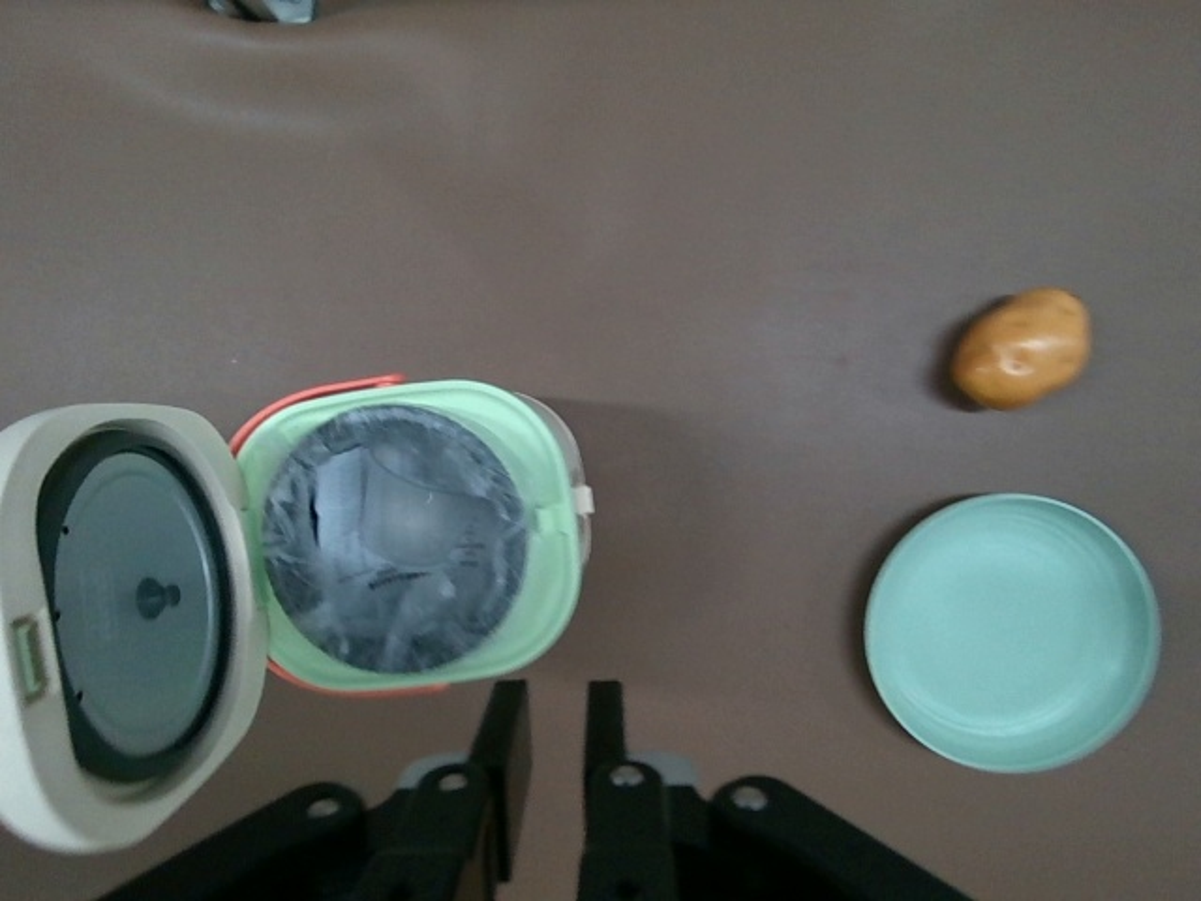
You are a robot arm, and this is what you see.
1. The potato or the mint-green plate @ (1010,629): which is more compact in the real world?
the potato
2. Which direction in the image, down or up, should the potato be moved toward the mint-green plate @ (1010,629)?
down
